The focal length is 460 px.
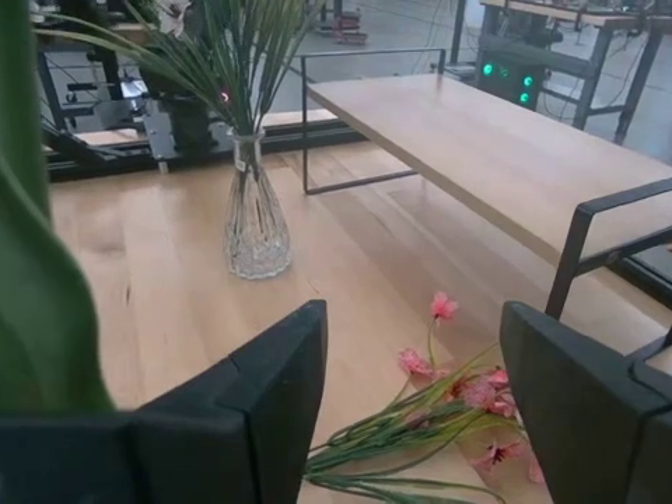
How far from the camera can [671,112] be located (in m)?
3.396

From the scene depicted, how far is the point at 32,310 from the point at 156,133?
0.716 m

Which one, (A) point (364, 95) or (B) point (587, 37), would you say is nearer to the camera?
(A) point (364, 95)

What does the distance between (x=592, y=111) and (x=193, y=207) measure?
358.2 cm

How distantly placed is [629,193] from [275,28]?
28.9cm

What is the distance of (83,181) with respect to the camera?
0.651m

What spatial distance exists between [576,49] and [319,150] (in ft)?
11.077

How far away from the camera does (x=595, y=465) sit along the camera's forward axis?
6.7 centimetres

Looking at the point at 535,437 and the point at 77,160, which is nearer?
the point at 535,437

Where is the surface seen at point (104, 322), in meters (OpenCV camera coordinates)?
(-0.204, 0.063, 0.421)

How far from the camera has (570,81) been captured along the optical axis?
11.025 feet

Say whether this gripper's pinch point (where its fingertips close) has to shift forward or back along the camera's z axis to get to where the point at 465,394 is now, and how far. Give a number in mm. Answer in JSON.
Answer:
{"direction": "forward", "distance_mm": 208}

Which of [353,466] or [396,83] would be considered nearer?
[353,466]

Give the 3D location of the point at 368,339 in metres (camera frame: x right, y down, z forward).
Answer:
(0.030, 0.077, 0.403)

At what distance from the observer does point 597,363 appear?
0.230 ft

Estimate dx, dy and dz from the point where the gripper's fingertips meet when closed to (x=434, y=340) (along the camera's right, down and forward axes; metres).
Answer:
(0.069, 0.062, 0.295)

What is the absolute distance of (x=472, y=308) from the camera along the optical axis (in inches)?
17.22

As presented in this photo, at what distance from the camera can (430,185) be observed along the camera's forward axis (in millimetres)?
666

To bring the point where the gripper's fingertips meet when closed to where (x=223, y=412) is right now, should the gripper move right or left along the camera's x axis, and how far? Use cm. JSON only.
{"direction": "left", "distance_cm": 3.5}

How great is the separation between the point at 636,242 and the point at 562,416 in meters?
0.249

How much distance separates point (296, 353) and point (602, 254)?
0.803ft

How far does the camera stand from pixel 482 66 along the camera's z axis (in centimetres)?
342.9

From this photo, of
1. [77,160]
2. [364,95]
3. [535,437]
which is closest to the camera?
[535,437]

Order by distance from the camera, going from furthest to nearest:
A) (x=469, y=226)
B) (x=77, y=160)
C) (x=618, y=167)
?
(x=77, y=160), (x=469, y=226), (x=618, y=167)

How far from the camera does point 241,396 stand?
0.065m

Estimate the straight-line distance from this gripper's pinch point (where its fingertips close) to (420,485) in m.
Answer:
0.229

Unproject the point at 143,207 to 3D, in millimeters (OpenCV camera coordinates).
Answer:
(-241, -56, 596)
